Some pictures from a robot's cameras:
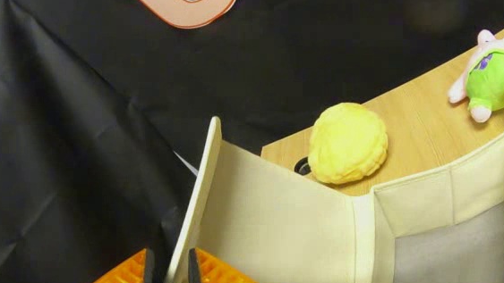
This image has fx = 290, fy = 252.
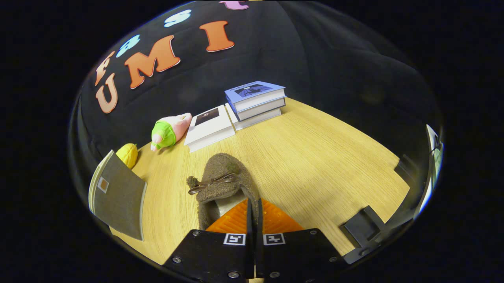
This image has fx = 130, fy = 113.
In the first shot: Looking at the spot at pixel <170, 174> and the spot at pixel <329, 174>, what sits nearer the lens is the spot at pixel <329, 174>.
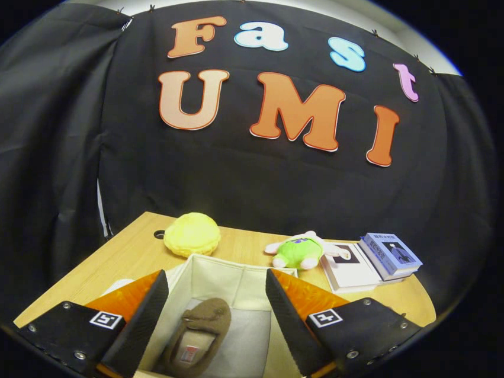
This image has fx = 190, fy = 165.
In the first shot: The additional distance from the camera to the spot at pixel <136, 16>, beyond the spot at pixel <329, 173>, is 17.4 cm.
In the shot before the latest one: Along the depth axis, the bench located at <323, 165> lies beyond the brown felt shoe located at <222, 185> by 6.3 cm.
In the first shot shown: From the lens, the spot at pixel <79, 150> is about 75.8 cm away.
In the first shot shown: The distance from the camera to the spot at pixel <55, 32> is 78.8 cm.
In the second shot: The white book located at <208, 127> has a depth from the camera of 40.4 cm.
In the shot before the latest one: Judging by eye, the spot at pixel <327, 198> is 16.4 cm from the camera.
